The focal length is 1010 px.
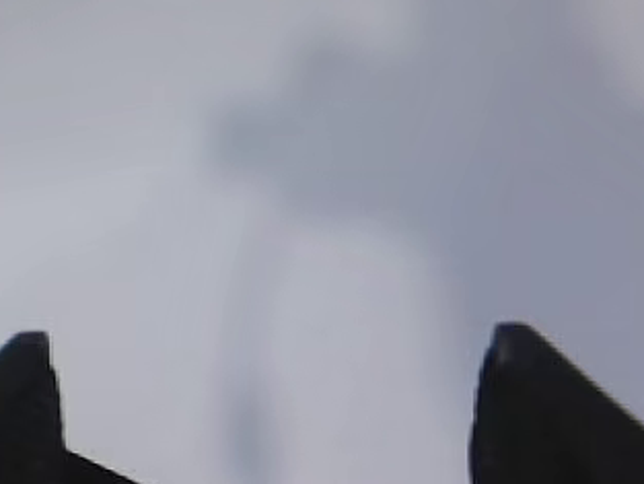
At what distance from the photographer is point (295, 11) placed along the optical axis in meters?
0.372

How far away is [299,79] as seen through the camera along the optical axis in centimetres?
37.1

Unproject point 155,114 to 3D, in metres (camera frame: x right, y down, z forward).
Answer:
(-0.062, -0.048, 0.372)

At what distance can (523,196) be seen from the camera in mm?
365

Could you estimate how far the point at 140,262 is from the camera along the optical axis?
369 millimetres

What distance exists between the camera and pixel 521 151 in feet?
1.202

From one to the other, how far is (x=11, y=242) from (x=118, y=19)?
0.093 meters

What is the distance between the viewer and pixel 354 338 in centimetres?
36.5

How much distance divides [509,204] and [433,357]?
0.198 feet

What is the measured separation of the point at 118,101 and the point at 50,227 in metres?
0.053

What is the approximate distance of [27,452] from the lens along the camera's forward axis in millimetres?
104

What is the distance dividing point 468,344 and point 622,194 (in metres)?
0.076

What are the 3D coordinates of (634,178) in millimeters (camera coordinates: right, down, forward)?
(110, -23, 364)

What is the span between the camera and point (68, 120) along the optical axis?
37.3 centimetres

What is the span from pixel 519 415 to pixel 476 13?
11.30 inches

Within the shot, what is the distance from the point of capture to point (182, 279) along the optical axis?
369 mm

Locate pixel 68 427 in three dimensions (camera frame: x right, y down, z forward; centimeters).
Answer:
(-9.1, 6.6, 36.7)

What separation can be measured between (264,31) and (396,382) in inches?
5.36
